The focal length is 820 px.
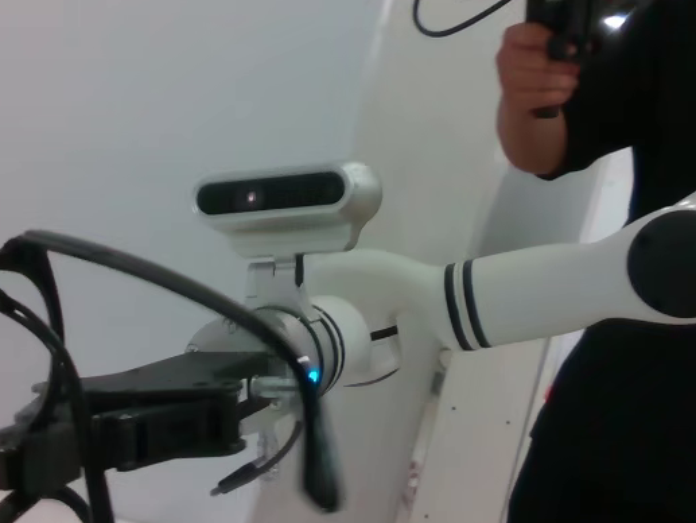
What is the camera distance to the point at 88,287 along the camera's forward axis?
744 millimetres

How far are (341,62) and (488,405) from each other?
4.103ft

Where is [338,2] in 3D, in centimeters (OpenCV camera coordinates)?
(-0.9, -24.8, 78.6)

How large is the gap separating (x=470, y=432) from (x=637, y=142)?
1.11 m

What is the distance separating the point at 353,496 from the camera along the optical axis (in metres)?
1.79

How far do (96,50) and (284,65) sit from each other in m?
0.17

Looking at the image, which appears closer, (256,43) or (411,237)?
(256,43)

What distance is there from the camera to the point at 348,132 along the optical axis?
78.4 centimetres

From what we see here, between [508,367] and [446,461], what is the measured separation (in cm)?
25.5

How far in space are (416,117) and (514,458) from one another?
2.614 ft

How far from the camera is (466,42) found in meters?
1.77

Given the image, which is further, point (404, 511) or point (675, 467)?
point (404, 511)

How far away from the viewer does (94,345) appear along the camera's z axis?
0.74m

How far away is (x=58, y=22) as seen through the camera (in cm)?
75.5

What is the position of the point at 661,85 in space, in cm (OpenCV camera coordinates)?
(31.9, -17.9, 85.6)

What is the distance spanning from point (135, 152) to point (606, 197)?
5.637ft

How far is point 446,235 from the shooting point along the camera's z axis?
1841mm

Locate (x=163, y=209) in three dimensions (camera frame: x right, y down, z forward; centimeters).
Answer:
(-17.1, -4.8, 75.3)

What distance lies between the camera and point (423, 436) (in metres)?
1.89

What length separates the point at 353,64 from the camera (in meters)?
0.79
